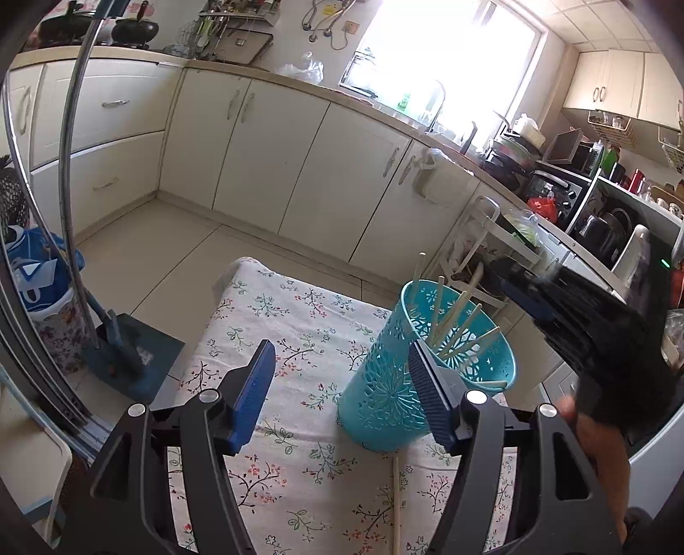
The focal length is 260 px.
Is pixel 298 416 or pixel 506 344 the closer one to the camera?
pixel 506 344

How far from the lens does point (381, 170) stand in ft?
3.478

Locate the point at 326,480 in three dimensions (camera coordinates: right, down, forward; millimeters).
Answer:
(-13, 195, 197)

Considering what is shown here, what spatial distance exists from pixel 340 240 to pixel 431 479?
43.88 inches

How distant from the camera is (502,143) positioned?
1165 millimetres

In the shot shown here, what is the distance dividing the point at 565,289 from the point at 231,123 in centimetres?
127.0

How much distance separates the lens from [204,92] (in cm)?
86.9

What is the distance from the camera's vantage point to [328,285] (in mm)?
1241

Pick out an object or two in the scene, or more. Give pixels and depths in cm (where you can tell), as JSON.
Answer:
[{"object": "pale tiled floor", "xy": [171, 243], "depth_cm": 98.6}, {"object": "teal holder", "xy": [385, 384], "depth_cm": 20.1}, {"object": "bright window", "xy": [440, 56]}]

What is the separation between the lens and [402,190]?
110.1cm

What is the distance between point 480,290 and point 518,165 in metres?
0.821

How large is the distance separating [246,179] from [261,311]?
0.981m

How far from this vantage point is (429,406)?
0.083 m

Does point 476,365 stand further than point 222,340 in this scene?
No

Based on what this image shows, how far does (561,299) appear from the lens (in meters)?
0.115

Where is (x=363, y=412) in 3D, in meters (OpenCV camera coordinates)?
(0.022, 0.128, 0.227)

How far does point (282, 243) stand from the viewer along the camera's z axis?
1.290 metres

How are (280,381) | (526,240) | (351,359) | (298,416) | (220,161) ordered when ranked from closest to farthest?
1. (298,416)
2. (280,381)
3. (351,359)
4. (526,240)
5. (220,161)
